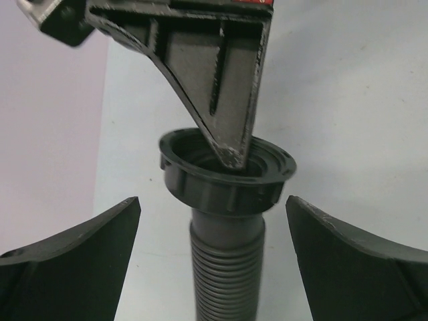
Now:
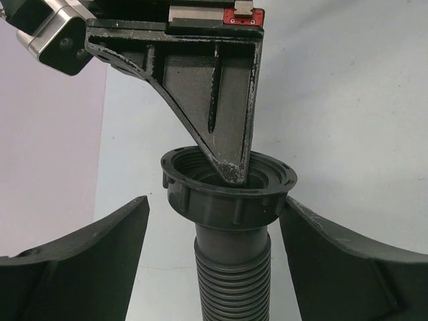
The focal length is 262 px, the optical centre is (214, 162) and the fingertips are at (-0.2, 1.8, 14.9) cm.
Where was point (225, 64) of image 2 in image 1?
[231, 44]
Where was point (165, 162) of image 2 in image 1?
[163, 143]
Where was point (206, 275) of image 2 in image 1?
[200, 258]
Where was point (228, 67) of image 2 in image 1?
[233, 47]
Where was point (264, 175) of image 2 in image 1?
[263, 162]
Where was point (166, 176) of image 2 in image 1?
[163, 158]
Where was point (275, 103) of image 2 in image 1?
[280, 89]
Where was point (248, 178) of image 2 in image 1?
[247, 164]
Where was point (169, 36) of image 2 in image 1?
[173, 11]
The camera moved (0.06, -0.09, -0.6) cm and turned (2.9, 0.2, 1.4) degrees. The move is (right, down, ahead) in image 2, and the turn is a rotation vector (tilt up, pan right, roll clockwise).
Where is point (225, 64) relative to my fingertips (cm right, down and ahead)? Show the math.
In image 1: (231, 44)
Lens distortion: small
Without the rotation = (231, 44) rotated by (-2.9, -0.2, -1.4) degrees = (227, 59)
Disparity in y = 59 - 64 = -5 px, too small to triangulate
Depth ≈ 13.6 cm
Right of the camera = (x - centre x) × depth / focal length = (225 - 214) × 13.6 / 262 = 0.6 cm
Down from the camera = (y - centre y) × depth / focal length = (64 - 162) × 13.6 / 262 = -5.1 cm
Offset = (right, down, depth) - fingertips = (0.6, -5.1, 13.6) - (-0.2, 1.8, 14.9) = (0.8, -6.9, -1.3) cm
If I closed now, would that point be between the fingertips? no
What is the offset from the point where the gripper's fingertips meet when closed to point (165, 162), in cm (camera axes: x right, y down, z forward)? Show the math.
In image 1: (163, 143)
Lens distortion: small
Without the rotation = (163, 143) rotated by (-2.9, -0.2, -1.4) degrees = (162, 158)
Disparity in y = 158 - 162 = -4 px, too small to triangulate
Depth ≈ 14.0 cm
Right of the camera = (x - centre x) × depth / focal length = (165 - 214) × 14.0 / 262 = -2.6 cm
Down from the camera = (y - centre y) × depth / focal length = (162 - 162) × 14.0 / 262 = 0.0 cm
Offset = (right, down, depth) - fingertips = (-2.6, 0.0, 14.0) - (-0.2, 1.8, 14.9) = (-2.4, -1.8, -0.9) cm
If I closed now, would that point be between the fingertips? no
